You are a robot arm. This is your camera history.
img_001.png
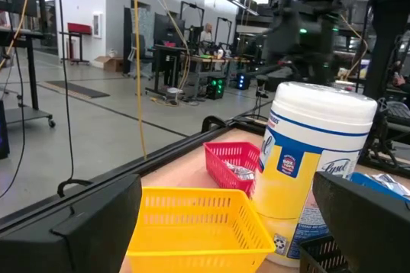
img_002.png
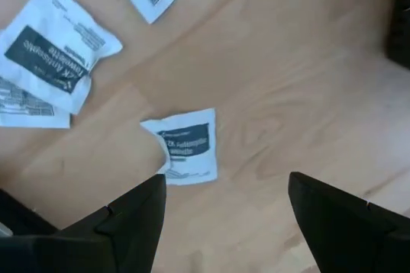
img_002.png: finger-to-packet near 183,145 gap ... 0.064 m.
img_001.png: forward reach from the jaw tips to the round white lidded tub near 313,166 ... 0.136 m.
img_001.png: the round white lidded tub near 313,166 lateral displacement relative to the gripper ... 0.105 m to the right.
